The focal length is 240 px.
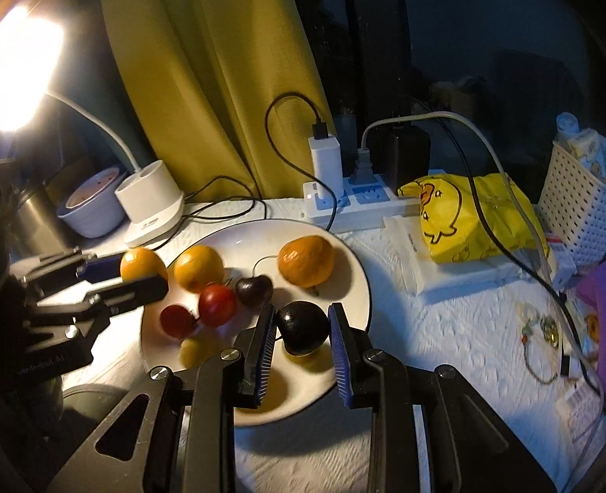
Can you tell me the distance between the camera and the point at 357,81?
238 mm

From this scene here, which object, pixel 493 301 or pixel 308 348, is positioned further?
pixel 493 301

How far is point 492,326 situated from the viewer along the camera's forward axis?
0.135m

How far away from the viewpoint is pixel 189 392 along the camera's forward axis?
63 mm

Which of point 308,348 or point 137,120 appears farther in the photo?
point 137,120

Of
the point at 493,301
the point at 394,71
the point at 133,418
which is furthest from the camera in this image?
the point at 394,71

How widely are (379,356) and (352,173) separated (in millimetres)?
223

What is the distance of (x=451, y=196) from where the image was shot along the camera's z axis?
155 mm

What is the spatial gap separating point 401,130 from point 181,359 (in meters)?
0.260

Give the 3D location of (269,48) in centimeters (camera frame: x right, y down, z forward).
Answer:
(-3.0, -18.2, 16.2)

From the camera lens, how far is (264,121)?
0.234 metres

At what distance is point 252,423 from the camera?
0.096 metres

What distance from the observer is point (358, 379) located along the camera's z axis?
0.230 feet

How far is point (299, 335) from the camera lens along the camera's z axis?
0.359 ft

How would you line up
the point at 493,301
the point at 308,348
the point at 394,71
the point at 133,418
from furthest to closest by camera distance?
1. the point at 394,71
2. the point at 493,301
3. the point at 308,348
4. the point at 133,418

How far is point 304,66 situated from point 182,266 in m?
0.204

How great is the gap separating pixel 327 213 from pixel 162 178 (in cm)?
23.2

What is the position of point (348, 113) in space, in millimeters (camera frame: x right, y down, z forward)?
(59, -172, 270)

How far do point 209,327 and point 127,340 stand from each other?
3.87 inches

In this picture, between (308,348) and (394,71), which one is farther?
(394,71)

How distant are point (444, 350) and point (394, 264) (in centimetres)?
8.7

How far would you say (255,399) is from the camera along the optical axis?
0.212 ft

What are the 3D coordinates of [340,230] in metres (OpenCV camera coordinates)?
(0.038, -0.016, 0.236)
